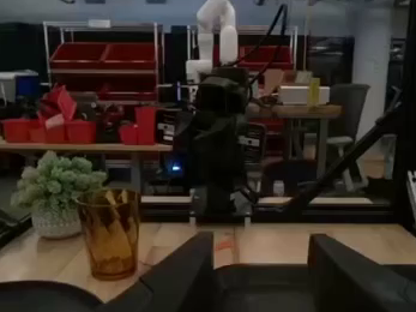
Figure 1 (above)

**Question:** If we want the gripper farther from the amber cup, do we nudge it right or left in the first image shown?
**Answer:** right

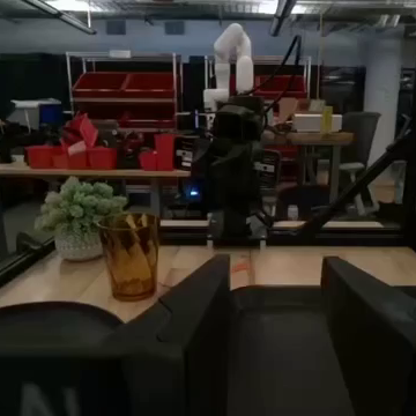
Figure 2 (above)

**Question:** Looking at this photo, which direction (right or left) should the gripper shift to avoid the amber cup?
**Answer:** right

